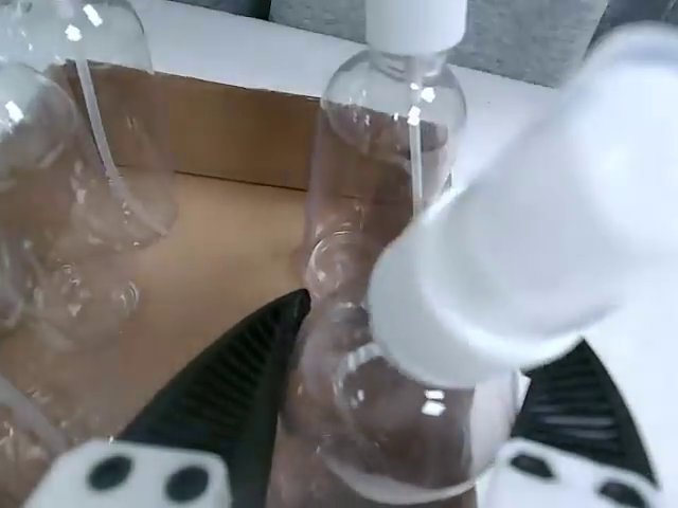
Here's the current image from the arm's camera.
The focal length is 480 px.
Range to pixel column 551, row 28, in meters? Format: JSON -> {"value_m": 0.260}
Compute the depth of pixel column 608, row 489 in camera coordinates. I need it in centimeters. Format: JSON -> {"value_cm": 7.2}
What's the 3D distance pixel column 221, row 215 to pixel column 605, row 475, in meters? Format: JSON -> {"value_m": 0.189}
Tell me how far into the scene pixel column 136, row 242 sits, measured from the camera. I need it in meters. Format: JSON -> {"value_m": 0.208}
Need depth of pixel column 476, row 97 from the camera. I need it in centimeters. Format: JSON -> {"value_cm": 31.0}
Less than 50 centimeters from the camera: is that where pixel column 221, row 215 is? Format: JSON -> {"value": true}
